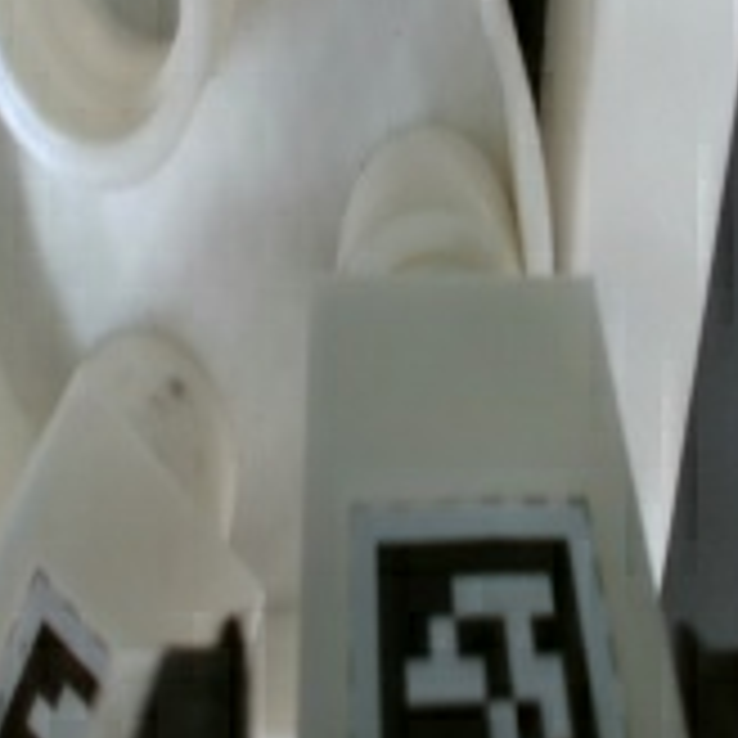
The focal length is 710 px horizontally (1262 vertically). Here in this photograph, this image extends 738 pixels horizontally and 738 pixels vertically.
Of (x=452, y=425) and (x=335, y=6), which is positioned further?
(x=335, y=6)

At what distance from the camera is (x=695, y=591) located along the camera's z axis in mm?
155

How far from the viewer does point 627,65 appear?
9.1cm

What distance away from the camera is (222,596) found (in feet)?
0.37

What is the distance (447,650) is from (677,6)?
58mm

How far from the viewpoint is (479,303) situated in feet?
0.26

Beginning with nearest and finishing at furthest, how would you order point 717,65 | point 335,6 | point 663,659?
point 663,659 → point 717,65 → point 335,6

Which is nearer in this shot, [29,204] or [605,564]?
[605,564]

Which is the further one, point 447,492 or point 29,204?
point 29,204

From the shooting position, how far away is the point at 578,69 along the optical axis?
0.311ft

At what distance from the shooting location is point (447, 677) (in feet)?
0.20

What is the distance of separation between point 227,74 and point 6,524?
4.9cm

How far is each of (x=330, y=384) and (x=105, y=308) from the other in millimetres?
70

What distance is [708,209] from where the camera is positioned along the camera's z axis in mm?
97

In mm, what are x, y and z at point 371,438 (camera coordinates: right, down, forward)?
(0, 4, 71)

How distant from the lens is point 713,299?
5.27 inches

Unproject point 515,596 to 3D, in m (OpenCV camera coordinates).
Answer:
(0.013, 0.012, 0.065)

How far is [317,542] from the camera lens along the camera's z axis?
0.219 ft

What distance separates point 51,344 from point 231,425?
0.03 m

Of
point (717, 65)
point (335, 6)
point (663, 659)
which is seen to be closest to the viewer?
point (663, 659)

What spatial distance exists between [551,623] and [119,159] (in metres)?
0.07

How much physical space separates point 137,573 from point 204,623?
11mm

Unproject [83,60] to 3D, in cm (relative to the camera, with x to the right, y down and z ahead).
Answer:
(-4.2, -2.6, 10.7)
